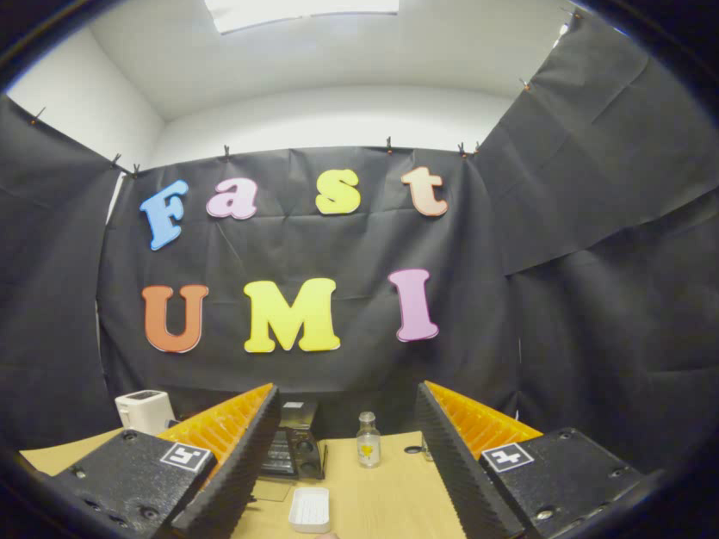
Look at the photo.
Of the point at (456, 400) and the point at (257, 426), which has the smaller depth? the point at (257, 426)
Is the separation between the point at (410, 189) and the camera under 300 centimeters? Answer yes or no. yes
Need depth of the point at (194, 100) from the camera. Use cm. 160.3 centimeters
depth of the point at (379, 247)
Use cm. 108.2 centimeters
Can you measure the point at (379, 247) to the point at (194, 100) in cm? 219.3 centimeters
